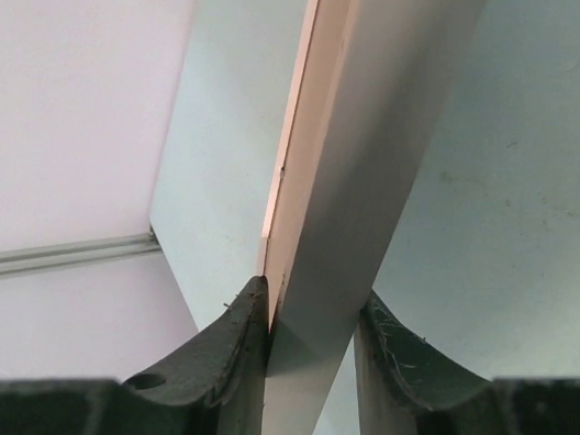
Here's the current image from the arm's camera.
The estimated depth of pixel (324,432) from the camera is 503 millimeters.
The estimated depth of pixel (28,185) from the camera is 708 millimeters.
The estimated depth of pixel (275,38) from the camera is 491 millimeters.
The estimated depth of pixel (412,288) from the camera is 375 millimeters.
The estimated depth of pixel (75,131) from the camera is 682 millimeters.
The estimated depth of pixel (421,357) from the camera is 84 millimeters.
